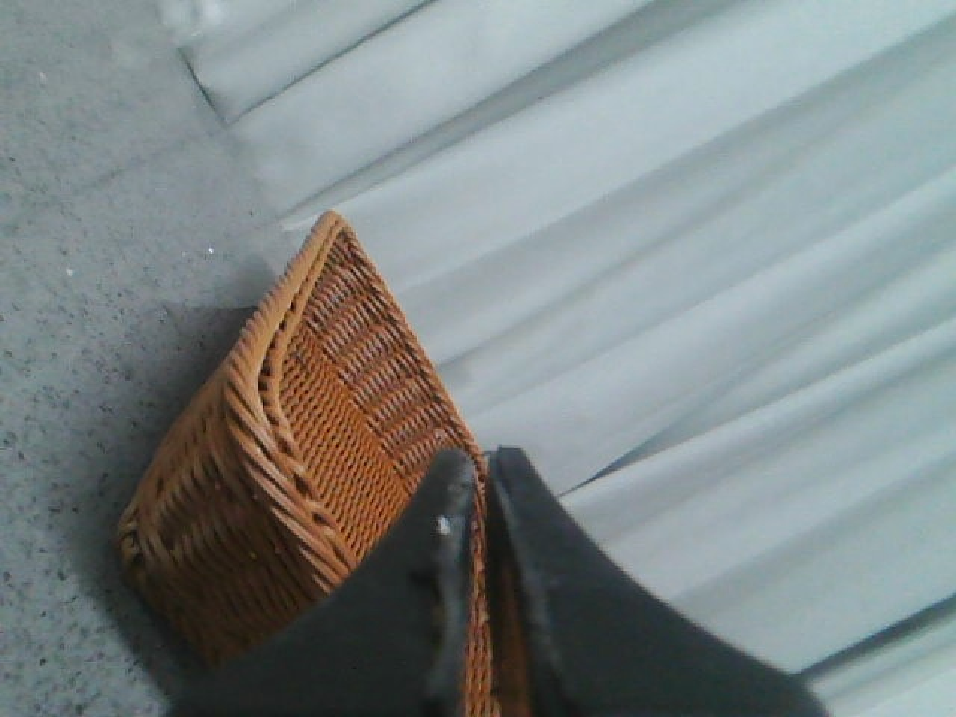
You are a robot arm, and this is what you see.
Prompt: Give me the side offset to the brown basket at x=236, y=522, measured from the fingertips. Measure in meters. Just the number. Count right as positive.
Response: -0.065

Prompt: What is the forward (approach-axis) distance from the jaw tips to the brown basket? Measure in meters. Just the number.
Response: 0.075

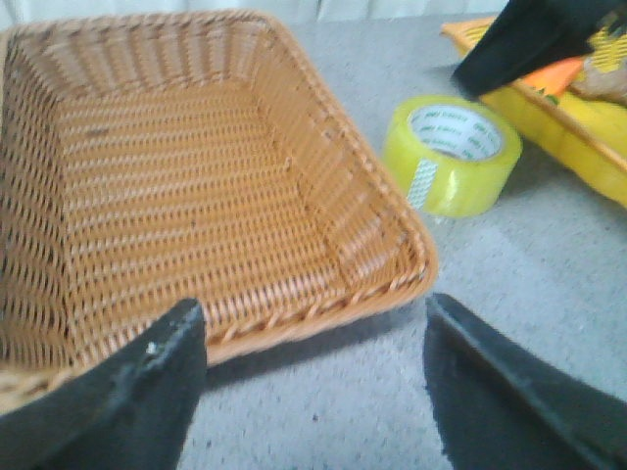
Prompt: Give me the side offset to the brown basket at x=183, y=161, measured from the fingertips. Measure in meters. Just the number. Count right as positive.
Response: -0.100

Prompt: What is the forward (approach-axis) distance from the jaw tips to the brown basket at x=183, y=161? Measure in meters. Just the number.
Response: 0.281

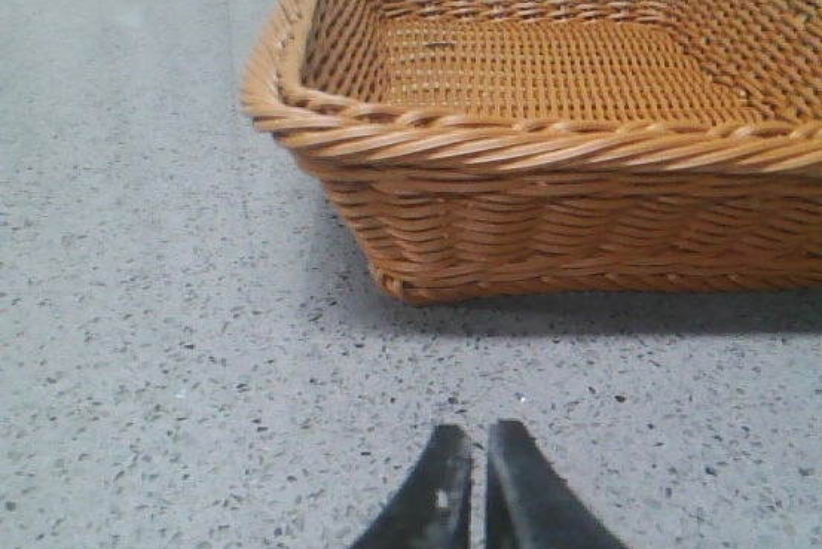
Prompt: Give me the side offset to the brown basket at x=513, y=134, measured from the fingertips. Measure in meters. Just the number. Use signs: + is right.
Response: +0.010

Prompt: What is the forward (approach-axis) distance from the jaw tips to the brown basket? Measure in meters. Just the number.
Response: 0.074

